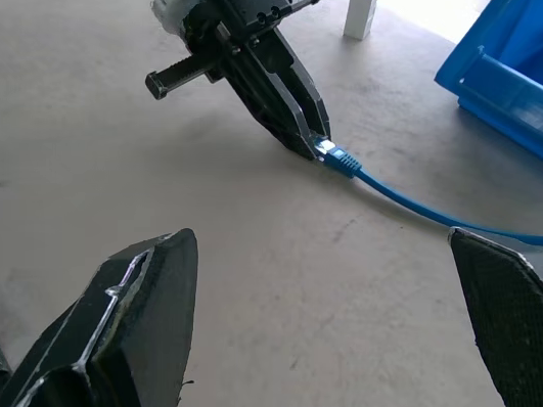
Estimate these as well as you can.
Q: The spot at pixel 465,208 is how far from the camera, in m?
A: 0.223
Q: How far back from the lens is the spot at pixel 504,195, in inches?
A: 9.0
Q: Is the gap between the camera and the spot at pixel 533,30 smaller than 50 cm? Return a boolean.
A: True
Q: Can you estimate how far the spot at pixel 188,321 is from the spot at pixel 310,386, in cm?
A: 9.6
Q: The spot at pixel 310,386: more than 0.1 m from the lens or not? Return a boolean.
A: True
